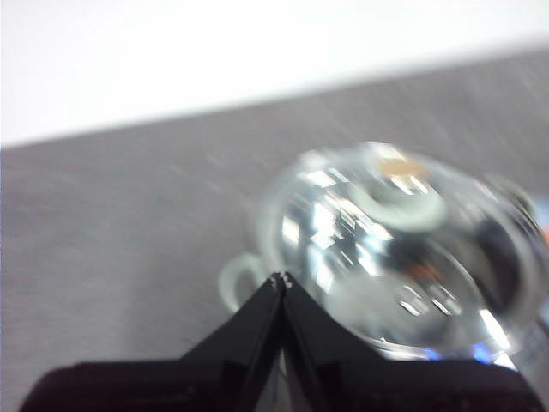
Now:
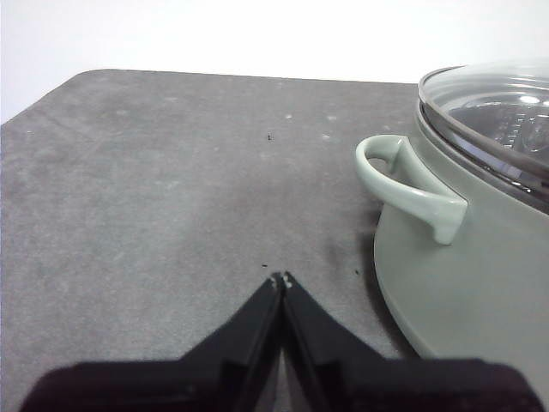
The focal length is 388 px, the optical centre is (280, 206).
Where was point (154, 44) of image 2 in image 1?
[35, 117]
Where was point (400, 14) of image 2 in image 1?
[257, 45]
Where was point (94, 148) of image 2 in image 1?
[14, 260]
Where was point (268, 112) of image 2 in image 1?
[161, 170]
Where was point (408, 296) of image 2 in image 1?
hidden
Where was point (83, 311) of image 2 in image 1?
out of view
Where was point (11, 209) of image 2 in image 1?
out of view
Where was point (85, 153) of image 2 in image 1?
[7, 268]
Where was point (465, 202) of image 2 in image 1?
hidden
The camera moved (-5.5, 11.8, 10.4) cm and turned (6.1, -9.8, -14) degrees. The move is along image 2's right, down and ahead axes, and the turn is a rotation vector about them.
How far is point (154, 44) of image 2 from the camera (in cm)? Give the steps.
Same point in image 1: (35, 117)
Lens distortion: small
Corrected for the turn = (35, 117) rotated by (-6.1, 9.8, 14) degrees = (144, 122)
Shift in y = 122 − 44 = 78 px
Pixels from centre = 122 − 206 = -84 px
Depth = (focal length × move down − pixels from centre × move ahead) ÷ shift = (388 × 11.8 − (-84) × 10.4) ÷ 78 = (4578.4 − (-873.6)) ÷ 78 = 5452 ÷ 78 = 69.9 cm
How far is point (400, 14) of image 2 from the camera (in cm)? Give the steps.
Same point in image 1: (257, 45)
Lens distortion: small
Corrected for the turn = (257, 45) rotated by (-6.1, 9.8, 14) degrees = (356, 97)
Shift in y = 97 − 14 = 83 px
Pixels from centre = 97 − 206 = -109 px
Depth = (focal length × move down − pixels from centre × move ahead) ÷ shift = (388 × 11.8 − (-109) × 10.4) ÷ 83 = (4578.4 − (-1133.6)) ÷ 83 = 5712 ÷ 83 = 68.8 cm
